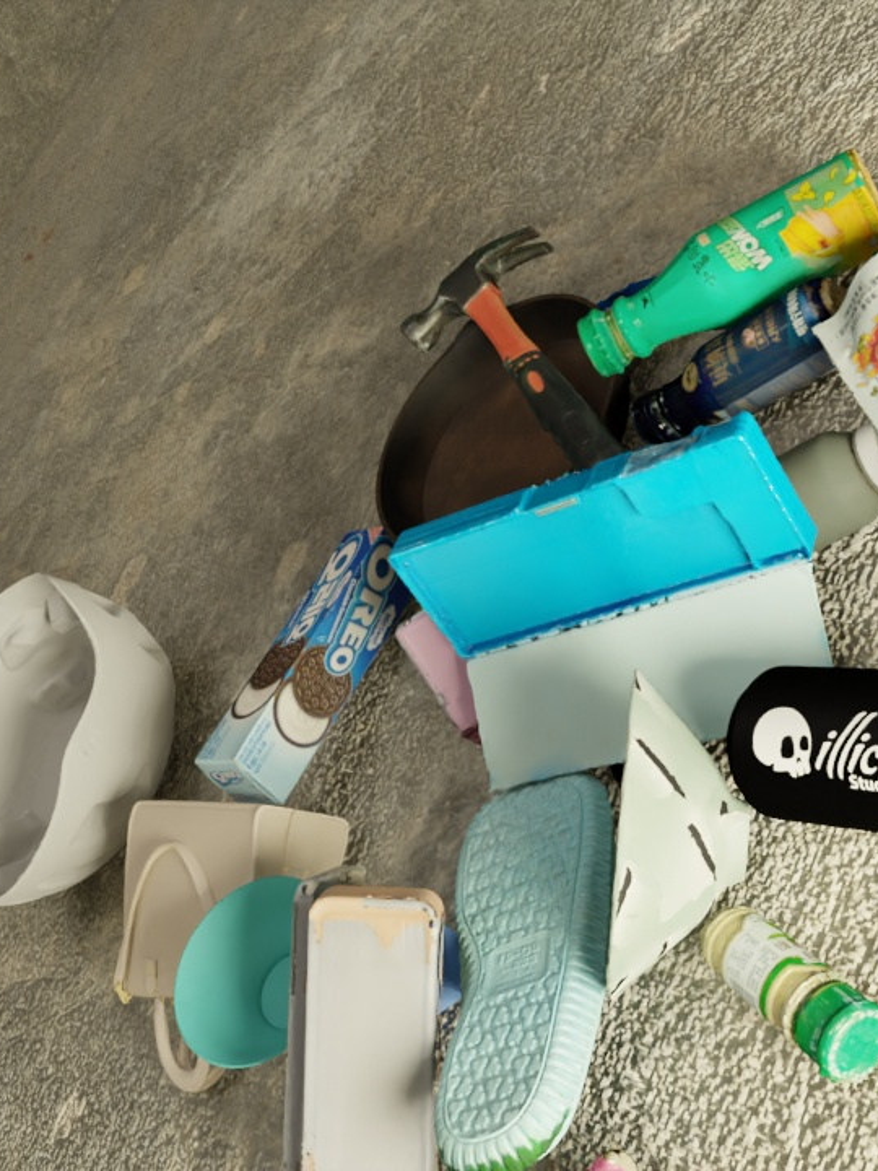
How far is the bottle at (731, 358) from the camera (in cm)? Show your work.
Opposite edges: (630, 420), (844, 295)
Actual size: about 15.8 cm
Apparent size = sqrt((844 - 630)^2 + (420 - 295)^2) = 248 px
Focal length: about 1490 px
Depth = focal length * actual size / apparent size = 1490 * 15.8 / 248 = 94.9 cm
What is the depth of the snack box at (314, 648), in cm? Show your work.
Opposite edges: (392, 540), (223, 792)
Actual size: about 22.4 cm
Apparent size = sqrt((392 - 223)^2 + (792 - 540)^2) = 303 px
Depth = focal length * actual size / apparent size = 1490 * 22.4 / 303 = 110.2 cm
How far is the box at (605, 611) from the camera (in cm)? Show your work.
Opposite edges: (458, 656), (817, 530)
Actual size: about 22.1 cm
Apparent size = sqrt((817 - 458)^2 + (656 - 530)^2) = 380 px
Depth = focal length * actual size / apparent size = 1490 * 22.1 / 380 = 86.7 cm
